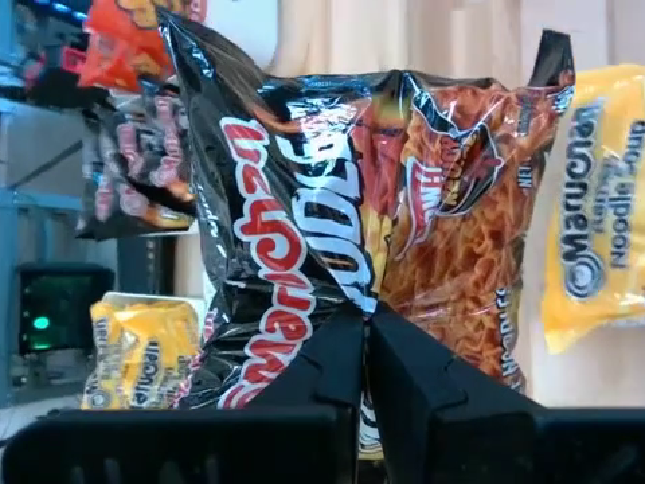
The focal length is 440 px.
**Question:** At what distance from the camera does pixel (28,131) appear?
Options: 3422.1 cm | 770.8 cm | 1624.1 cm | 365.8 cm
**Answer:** 365.8 cm

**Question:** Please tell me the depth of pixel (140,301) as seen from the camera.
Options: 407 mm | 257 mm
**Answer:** 407 mm

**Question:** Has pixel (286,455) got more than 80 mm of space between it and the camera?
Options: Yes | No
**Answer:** No

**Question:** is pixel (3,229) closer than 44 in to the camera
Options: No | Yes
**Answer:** No

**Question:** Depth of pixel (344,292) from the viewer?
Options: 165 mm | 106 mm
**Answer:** 106 mm

